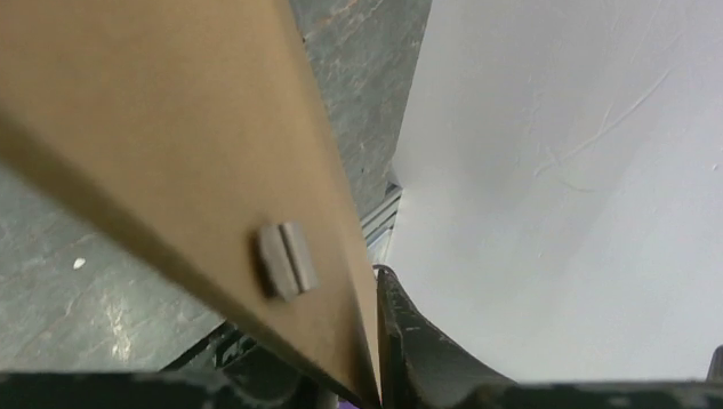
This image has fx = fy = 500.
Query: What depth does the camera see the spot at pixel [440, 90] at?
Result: It's 68.6 centimeters away.
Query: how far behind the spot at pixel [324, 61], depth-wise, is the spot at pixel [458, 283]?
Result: The spot at pixel [458, 283] is 37.0 centimeters farther back.
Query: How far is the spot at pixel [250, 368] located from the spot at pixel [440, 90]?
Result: That's roughly 64.8 centimeters.
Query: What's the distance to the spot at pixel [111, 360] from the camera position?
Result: Close to 36.0 centimeters.
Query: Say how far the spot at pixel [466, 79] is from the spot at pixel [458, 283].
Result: About 33.5 centimeters.
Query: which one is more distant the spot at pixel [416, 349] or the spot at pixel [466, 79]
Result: I'd go with the spot at pixel [466, 79].
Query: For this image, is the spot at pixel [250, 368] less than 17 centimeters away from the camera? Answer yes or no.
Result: yes
